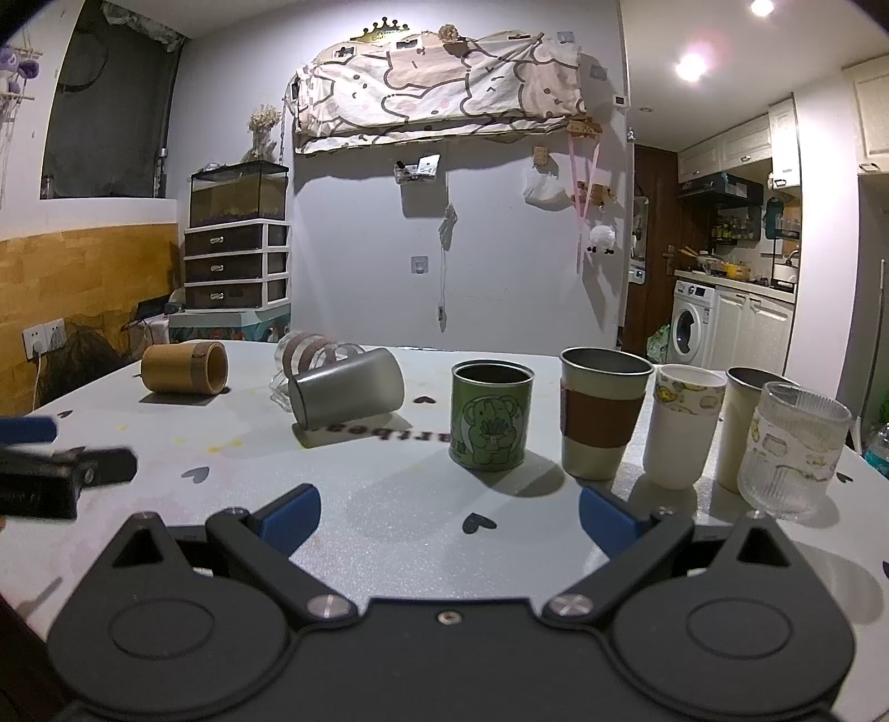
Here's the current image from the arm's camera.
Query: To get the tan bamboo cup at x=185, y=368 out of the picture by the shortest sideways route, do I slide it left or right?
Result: Left.
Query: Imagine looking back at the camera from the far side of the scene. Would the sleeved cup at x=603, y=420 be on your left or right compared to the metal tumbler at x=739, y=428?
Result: Right.
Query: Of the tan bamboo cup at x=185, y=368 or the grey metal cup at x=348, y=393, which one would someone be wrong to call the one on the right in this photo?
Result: The tan bamboo cup.
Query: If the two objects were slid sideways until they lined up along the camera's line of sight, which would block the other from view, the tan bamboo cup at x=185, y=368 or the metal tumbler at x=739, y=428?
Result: The metal tumbler.
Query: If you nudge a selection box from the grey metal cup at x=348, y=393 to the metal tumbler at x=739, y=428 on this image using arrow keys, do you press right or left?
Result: Right.
